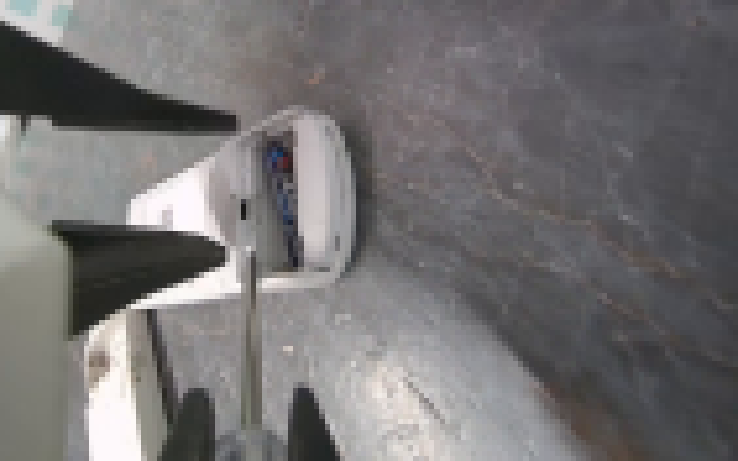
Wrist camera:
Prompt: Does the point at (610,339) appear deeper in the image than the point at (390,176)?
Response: No.

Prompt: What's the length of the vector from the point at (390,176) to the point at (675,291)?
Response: 0.070 m.

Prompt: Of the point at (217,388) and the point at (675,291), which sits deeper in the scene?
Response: The point at (217,388).

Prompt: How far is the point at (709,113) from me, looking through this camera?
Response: 0.107 m.

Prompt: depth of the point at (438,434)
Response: 0.135 m.

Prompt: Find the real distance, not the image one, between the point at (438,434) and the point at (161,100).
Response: 0.109 m.

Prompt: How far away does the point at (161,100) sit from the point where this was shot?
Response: 0.118 m.

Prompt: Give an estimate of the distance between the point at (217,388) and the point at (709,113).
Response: 0.174 m.

